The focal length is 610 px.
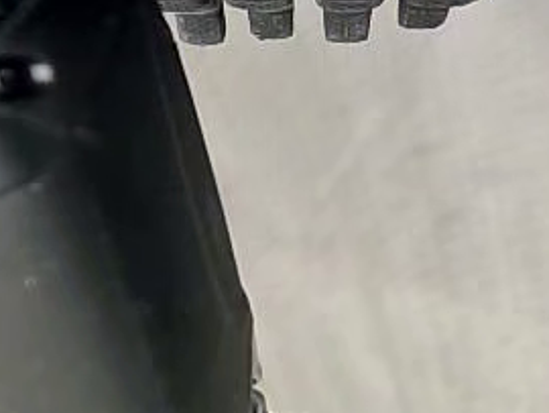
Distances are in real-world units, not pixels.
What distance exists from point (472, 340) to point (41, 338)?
1.010m

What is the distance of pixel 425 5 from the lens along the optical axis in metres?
0.144

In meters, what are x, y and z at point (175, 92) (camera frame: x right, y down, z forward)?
(-0.010, -0.011, 0.061)

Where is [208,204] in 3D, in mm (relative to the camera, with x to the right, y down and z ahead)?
(-7, 0, 66)

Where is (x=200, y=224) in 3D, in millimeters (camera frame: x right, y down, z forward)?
(-8, 2, 63)

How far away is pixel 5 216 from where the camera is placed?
0.154ft

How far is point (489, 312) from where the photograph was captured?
0.926m

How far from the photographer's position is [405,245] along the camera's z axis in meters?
0.978

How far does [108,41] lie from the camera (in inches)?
2.02

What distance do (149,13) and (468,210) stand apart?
0.836 metres

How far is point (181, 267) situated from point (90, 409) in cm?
1.5

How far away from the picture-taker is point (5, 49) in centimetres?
4.5

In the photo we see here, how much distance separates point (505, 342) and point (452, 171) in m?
0.291

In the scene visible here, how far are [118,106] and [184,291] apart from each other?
0.019 m

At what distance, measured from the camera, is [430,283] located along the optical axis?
0.986 metres

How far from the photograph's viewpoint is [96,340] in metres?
0.054

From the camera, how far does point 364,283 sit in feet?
3.646
